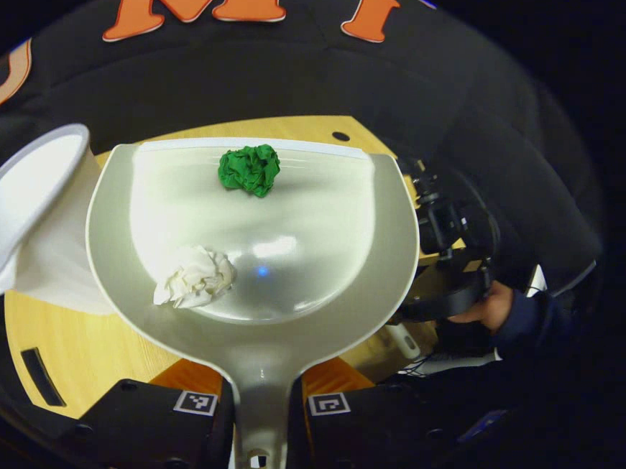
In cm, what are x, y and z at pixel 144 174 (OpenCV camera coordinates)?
(-11.8, -5.2, 12.5)

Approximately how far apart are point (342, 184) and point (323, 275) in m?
0.078

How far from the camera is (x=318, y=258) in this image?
158mm

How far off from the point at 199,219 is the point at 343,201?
10.6cm

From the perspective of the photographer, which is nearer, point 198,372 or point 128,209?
point 198,372

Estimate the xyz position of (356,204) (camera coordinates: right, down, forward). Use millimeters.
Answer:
(35, -26, 173)

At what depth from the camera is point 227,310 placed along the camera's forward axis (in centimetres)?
13.2

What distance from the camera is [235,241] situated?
0.147 m

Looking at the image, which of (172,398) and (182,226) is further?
(182,226)

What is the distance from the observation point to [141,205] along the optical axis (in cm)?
12.4

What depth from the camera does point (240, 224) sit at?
14.9 centimetres

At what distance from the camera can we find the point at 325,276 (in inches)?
6.07

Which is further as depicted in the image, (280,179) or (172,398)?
(280,179)

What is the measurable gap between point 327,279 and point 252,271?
5.1 cm

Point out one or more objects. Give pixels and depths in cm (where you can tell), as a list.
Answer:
- white paper ball (195, 276)
- white ribbed garbage bin (19, 194)
- grey dustpan (316, 217): 16.4 cm
- green paper ball (249, 169)

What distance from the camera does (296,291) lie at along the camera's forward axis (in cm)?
14.6

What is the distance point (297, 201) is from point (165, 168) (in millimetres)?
100

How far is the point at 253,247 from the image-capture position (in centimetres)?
15.0
